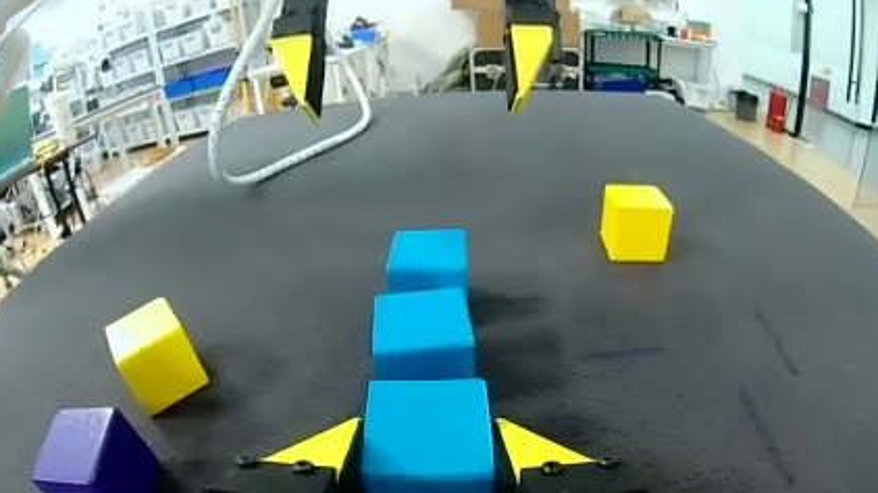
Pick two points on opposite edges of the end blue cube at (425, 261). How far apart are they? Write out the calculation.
True span ≈ 3.0 cm
Opposite edges: (388, 261), (467, 261)
Span in pixels = 467 - 388 = 79 px
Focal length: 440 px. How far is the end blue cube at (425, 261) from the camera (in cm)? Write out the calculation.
Distance = focal length × true span / span in pixels = 440 × 3.0 / 79 = 16.7 cm
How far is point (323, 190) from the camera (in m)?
0.314
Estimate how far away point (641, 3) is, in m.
3.568
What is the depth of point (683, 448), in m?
0.115
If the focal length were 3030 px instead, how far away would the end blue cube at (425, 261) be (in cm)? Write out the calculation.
Distance = focal length × true span / span in pixels = 3030 × 3.0 / 79 = 115.1 cm
